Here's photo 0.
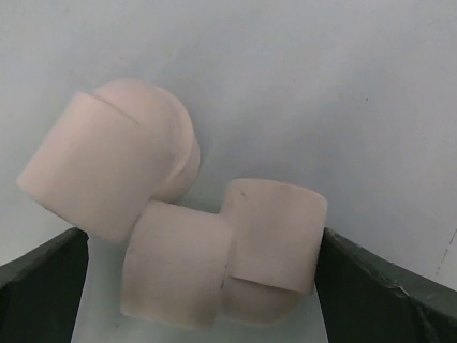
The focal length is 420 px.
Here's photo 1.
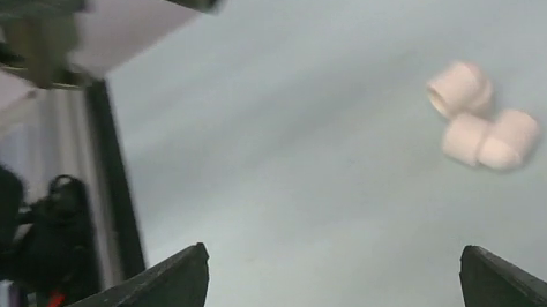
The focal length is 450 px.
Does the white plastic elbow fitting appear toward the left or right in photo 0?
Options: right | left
left
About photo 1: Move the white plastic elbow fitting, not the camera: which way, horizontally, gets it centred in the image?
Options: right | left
left
